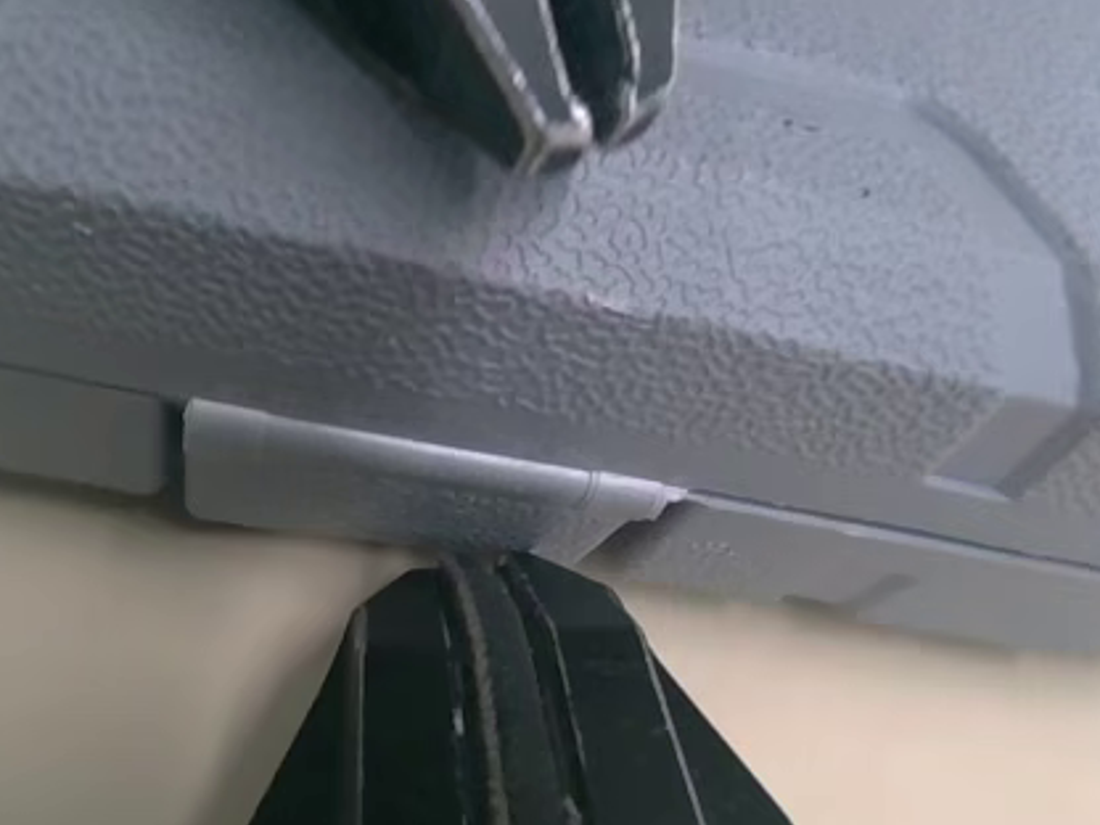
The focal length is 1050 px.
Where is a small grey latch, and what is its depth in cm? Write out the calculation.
Pixel: (413, 487)
Opposite edges: (184, 456), (610, 534)
Size in pixels = sqrt((610 - 184)**2 + (534 - 456)**2) = 433 px
Actual size ~ 3.6 cm
Distance = focal length * actual size / size in pixels = 1050 * 3.6 / 433 = 8.7 cm
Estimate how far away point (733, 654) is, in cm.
10.7
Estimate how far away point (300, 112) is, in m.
0.069
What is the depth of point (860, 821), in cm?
10.1
